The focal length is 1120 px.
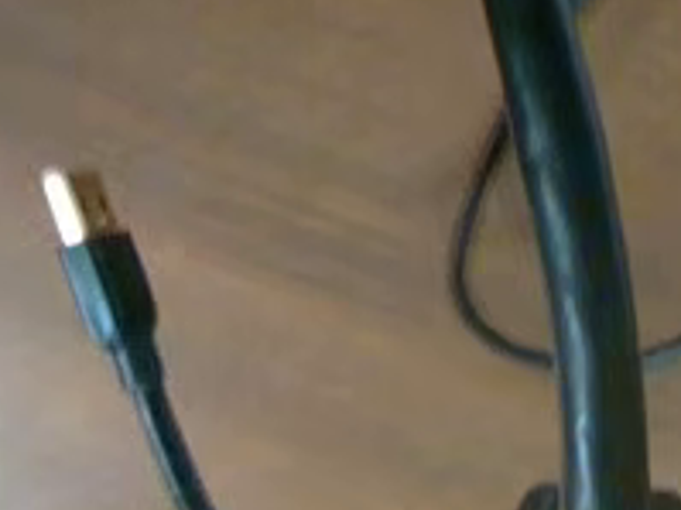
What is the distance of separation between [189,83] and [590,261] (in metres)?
0.328

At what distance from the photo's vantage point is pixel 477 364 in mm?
375

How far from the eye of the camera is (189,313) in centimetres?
39.2

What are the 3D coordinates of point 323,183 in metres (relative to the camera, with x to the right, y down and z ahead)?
(-0.004, -0.024, 0.385)

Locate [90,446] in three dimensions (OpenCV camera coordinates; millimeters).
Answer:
(-77, 61, 400)

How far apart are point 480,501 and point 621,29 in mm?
165

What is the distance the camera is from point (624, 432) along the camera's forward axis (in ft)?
0.257

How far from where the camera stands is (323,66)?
38.5 cm

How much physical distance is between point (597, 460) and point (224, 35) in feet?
1.086

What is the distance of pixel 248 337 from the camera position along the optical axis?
15.35 inches

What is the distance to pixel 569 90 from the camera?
79mm

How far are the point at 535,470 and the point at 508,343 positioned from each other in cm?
4.3

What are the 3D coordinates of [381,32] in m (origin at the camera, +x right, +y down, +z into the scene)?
(0.015, -0.076, 0.382)

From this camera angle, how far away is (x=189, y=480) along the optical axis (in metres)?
0.392

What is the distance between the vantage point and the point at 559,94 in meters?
0.079

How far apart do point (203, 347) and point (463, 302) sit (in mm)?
86

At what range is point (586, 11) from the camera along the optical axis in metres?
0.368
